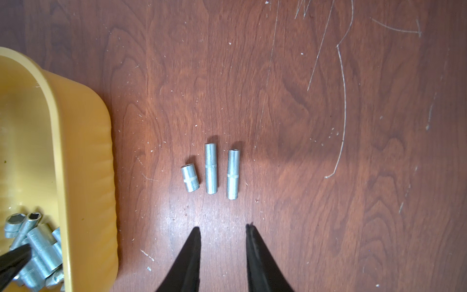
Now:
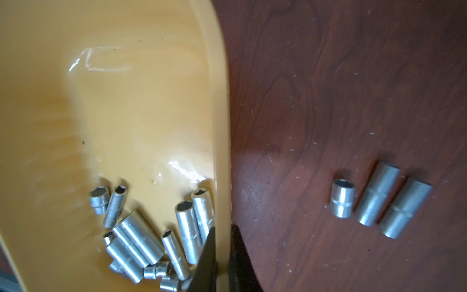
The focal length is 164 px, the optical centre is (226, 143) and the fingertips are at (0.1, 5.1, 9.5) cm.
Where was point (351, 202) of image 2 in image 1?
[193, 177]
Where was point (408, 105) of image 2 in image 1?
[210, 102]
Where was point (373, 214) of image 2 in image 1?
[213, 183]
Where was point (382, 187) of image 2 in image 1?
[209, 160]
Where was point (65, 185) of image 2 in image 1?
out of view
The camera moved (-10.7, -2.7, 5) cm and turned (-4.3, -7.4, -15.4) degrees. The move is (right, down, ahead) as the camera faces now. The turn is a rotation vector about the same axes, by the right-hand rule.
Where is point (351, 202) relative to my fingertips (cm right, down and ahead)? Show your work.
Match in image 1: (193, 177)
Lens distortion: small
With the camera's turn undone = (193, 177) rotated by (4.3, 7.4, 15.4) degrees = (209, 157)
Shift in x = 209 − 351 = -142 px
Pixels from centre = 209 − 226 = -17 px
Depth = (focal length × move right − pixels from centre × move ahead) / shift = (164 × (-10.7) − (-17) × 5) / (-142) = (-1754.8 − (-85)) / (-142) = -1669.8 / (-142) = 11.8 cm
Right of the camera ≈ 9.0 cm
Down from the camera ≈ 3.9 cm
From the fingertips = (right, down, depth) − fingertips = (9.0, 3.9, 11.8) − (0.1, 5.1, 9.5) = (8.9, -1.2, 2.3) cm
Would the fingertips close on that exact spot? no
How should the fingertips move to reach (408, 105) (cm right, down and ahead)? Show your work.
Match in image 1: (210, 102)
Lens distortion: small
With the camera's turn undone = (210, 102) rotated by (4.3, 7.4, 15.4) degrees = (244, 89)
Shift in x = 244 − 408 = -164 px
Pixels from centre = 244 − 226 = 18 px
Depth = (focal length × move right − pixels from centre × move ahead) / shift = (164 × (-10.7) − 18 × 5) / (-164) = (-1754.8 − 90) / (-164) = -1844.8 / (-164) = 11.2 cm
Right of the camera ≈ 12.5 cm
Down from the camera ≈ -2.4 cm
From the fingertips = (right, down, depth) − fingertips = (12.5, -2.4, 11.2) − (0.1, 5.1, 9.5) = (12.4, -7.5, 1.7) cm
Would the fingertips close on that exact spot? no
